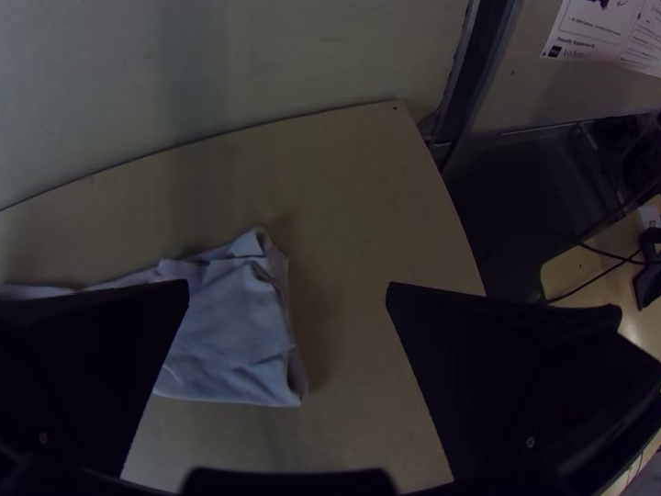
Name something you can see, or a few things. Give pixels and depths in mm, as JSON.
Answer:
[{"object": "shirt", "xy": [236, 341], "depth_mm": 372}]

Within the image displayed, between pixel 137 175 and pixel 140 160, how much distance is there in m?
0.034

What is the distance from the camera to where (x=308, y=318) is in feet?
1.291

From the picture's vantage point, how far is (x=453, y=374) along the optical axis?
74 mm

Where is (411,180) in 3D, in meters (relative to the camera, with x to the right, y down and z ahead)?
(0.123, -0.098, 0.455)

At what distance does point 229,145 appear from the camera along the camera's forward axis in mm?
477

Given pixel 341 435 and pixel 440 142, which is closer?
pixel 341 435

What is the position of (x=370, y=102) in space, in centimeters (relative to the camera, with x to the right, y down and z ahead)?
(7.7, -25.7, 51.9)

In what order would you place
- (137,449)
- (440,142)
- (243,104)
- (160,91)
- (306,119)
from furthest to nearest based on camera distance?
1. (440,142)
2. (306,119)
3. (243,104)
4. (160,91)
5. (137,449)

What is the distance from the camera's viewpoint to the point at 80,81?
301 mm

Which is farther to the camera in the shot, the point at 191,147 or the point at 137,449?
the point at 191,147

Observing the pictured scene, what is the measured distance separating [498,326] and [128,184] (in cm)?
56.3

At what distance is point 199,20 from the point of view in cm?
29.5

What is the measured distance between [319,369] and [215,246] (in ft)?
0.716

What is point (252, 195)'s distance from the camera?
1.469 ft

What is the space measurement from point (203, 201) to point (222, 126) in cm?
14.5

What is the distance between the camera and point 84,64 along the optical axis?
0.280m

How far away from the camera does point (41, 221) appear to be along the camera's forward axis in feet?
1.405
